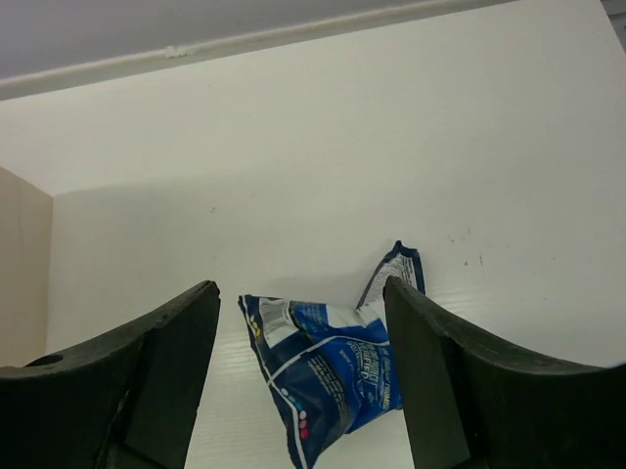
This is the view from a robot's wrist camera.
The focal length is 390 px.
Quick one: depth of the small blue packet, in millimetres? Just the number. 268
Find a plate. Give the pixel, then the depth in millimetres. can't see any plate
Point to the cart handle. not in this picture
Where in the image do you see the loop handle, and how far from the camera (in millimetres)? no loop handle in view
